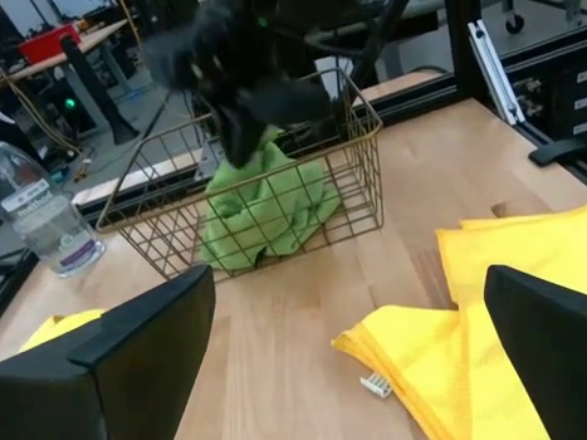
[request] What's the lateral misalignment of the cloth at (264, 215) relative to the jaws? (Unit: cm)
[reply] left 6.1
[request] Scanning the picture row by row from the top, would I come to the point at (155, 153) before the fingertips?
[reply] yes
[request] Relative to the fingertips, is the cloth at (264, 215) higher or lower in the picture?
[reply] higher
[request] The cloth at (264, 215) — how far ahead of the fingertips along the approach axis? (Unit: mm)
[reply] 296
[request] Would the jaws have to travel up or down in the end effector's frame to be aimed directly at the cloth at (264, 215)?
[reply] down
